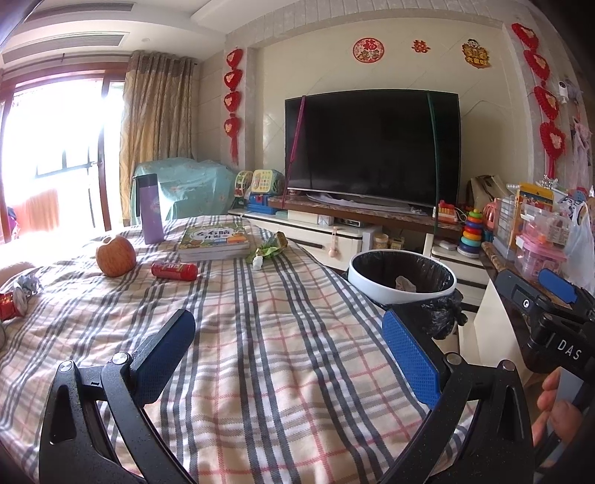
**Question:** what is distance of the spot at <234, 317> to the camera
(Unit: cm) Answer in JSON.
**Answer:** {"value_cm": 28.8}

**Question:** Based on this photo, what's the distance between the spot at <234, 317> and the spot at <140, 181> (cm)? Answer in JSON.
**Answer:** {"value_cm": 47.1}

**Question:** Can you tell if the spot at <140, 181> is closer to the camera than the spot at <324, 229>? Answer in JSON.
**Answer:** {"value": true}

**Question:** Please compute the straight-line distance between the spot at <344, 128> and the spot at <324, 229>. (Unit: cm) Answer in JSON.
**Answer:** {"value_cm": 68.9}

**Question:** How far off is the spot at <413, 207> from whoever took this picture (cm)? Answer in JSON.
**Answer:** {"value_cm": 126.0}

**Question:** Which of the spot at <210, 360> and the spot at <413, 132> is at the front, depth-wise? Answer in JSON.
**Answer:** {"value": "spot at <210, 360>"}

**Question:** The spot at <344, 128> is how far from the camera (cm)? Answer in JSON.
**Answer:** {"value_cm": 133.2}

